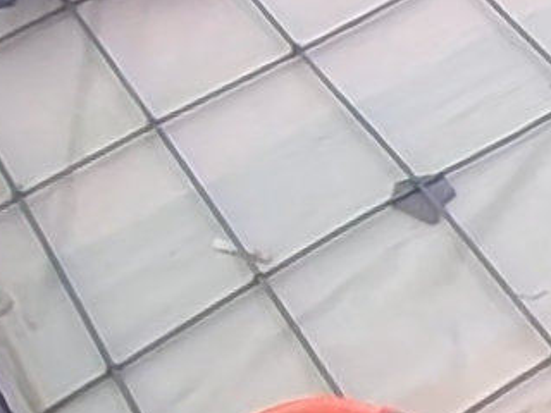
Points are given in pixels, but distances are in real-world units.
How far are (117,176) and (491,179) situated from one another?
17.15 inches

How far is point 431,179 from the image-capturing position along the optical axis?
1.338 meters

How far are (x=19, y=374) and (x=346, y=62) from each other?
0.543 meters

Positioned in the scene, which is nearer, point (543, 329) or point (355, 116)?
point (543, 329)

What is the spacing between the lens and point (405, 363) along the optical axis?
122.2 centimetres

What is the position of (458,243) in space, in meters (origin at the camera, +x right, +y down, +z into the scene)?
(0.206, 0.042, 1.298)

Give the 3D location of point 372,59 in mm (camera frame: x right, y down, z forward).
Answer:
(123, -186, 1459)

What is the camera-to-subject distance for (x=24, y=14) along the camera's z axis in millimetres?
1486

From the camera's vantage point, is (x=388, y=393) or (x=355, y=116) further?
(x=355, y=116)

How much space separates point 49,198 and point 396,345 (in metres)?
0.437

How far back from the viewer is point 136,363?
1.244 meters

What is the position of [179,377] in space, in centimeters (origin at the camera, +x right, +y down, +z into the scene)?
(-9.9, 17.9, 123.5)

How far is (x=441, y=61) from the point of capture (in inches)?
57.01

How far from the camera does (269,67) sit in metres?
1.454

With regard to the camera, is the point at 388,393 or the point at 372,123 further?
the point at 372,123

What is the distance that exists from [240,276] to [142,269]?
0.112m

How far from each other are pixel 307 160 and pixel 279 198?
62 millimetres

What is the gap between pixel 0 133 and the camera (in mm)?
1389

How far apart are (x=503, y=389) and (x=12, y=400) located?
1.659 feet

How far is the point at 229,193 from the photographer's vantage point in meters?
1.347

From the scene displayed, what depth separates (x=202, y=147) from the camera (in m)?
1.384
